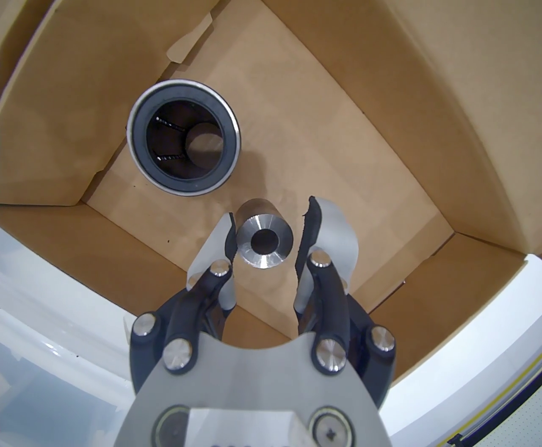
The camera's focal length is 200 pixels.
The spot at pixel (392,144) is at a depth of 6.3 in.
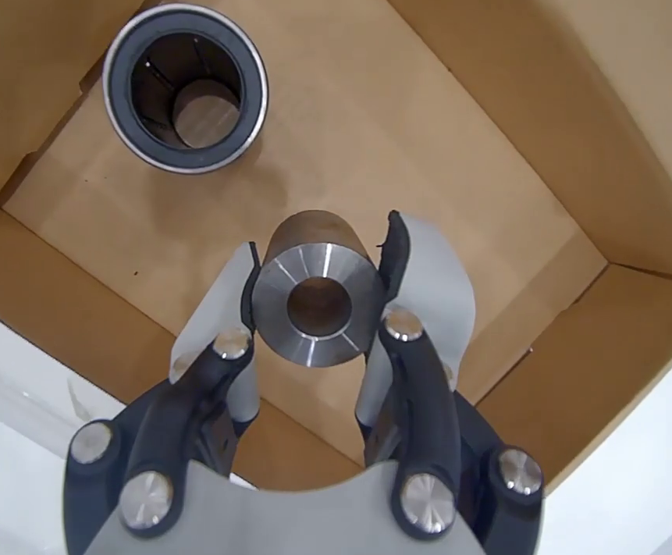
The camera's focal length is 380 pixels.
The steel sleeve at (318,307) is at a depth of 4.3 in.
